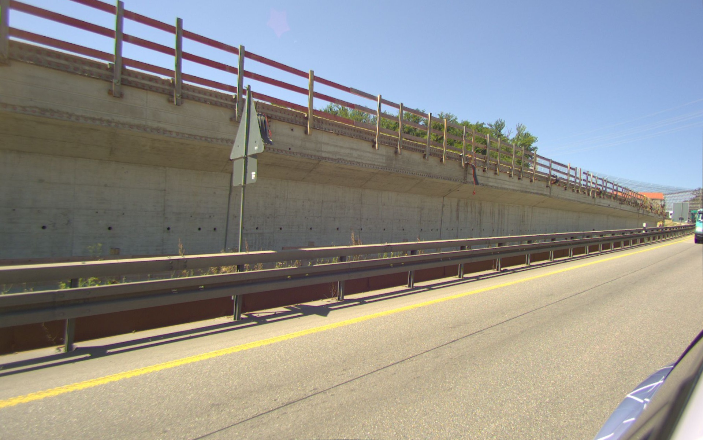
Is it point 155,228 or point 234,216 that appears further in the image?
point 234,216

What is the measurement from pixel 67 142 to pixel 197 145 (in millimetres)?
2417

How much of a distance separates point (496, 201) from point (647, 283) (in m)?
11.6

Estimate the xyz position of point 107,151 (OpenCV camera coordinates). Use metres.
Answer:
(-5.11, -1.32, 7.76)

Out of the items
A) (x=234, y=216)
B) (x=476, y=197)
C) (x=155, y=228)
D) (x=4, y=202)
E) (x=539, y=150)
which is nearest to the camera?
(x=4, y=202)

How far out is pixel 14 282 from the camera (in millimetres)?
3739

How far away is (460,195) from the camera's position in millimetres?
17060

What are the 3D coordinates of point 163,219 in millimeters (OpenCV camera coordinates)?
(-4436, 84, 8816)

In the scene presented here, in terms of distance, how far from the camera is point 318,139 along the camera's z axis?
34.2 ft

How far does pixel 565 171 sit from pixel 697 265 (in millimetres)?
12668

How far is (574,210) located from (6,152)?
3238 cm

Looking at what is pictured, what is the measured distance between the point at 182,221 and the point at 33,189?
2.89 m

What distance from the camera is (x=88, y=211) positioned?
25.8ft

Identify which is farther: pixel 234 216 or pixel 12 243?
pixel 234 216

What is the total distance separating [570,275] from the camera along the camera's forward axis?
9.65 m

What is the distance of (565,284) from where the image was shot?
8.23 metres

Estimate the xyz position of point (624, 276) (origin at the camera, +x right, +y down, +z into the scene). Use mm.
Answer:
(7190, 1503, 9402)

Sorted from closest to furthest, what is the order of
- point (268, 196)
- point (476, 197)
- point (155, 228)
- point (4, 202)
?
1. point (4, 202)
2. point (155, 228)
3. point (268, 196)
4. point (476, 197)

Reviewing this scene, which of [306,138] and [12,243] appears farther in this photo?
[306,138]

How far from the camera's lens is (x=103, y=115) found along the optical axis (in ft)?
23.2

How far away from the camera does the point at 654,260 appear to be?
12.9 metres

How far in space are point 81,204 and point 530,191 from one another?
2010cm

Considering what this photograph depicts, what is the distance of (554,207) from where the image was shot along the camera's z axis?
82.7ft
